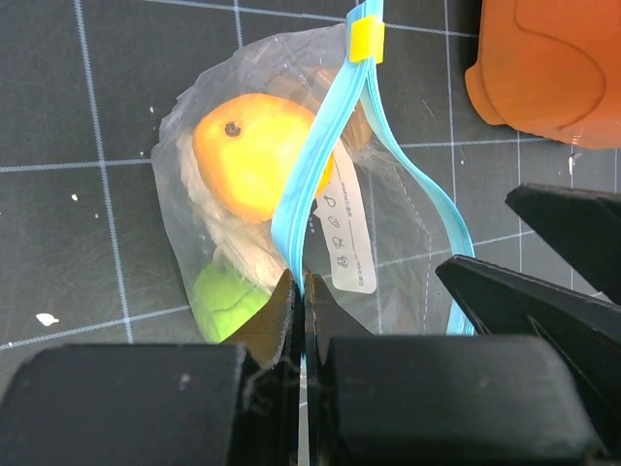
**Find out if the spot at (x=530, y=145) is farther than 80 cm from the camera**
No

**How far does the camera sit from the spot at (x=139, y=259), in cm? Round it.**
Depth: 26 cm.

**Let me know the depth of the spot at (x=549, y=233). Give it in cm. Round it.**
The camera is 19 cm from the spot at (x=549, y=233).

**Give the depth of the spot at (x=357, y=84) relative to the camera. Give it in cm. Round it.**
13 cm, roughly.

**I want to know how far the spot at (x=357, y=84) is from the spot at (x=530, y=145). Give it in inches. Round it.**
~16 in

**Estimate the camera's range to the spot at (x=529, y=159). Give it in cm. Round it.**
44 cm or so.

